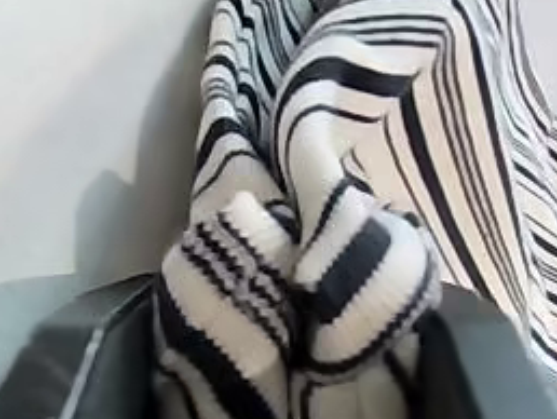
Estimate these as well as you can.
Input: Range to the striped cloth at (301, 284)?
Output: 73 mm
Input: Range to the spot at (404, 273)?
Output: 71 mm
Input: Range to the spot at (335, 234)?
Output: 75 mm
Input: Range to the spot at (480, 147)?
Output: 165 mm
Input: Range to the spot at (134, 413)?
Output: 74 mm
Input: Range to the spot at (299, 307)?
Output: 73 mm
